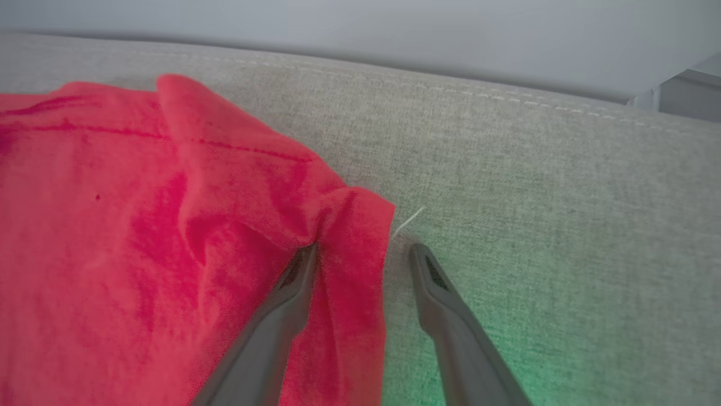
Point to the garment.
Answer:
(141, 225)

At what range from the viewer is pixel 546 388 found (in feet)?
0.306
